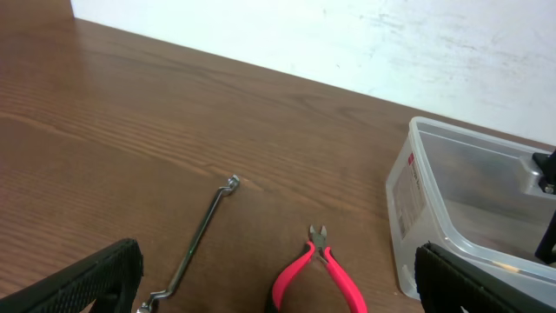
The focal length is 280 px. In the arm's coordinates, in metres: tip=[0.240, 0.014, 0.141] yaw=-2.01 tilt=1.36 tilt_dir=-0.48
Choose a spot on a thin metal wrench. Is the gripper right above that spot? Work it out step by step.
Thin metal wrench: at (224, 190)
Where the gripper would land: below the image
Error right in the image ~ -0.033 m
Error up in the image ~ 0.169 m
Image right, in the arm's axes = (cos(yaw), sin(yaw)) = (cos(-2.01), sin(-2.01)) = (-0.425, -0.905)
Image up, in the arm's axes = (-sin(yaw), cos(yaw)) = (0.905, -0.425)
Move = error right * image right + error up * image up = -0.033 * (-0.425, -0.905) + 0.169 * (0.905, -0.425) = (0.167, -0.042) m
Target = tip + move = (0.240, 0.014) + (0.167, -0.042) = (0.407, -0.028) m
Distance to move = sqrt(0.167**2 + (-0.042)**2) = 0.172 m
Lined up (within 0.02 m)? 0.172 >= 0.02, so no
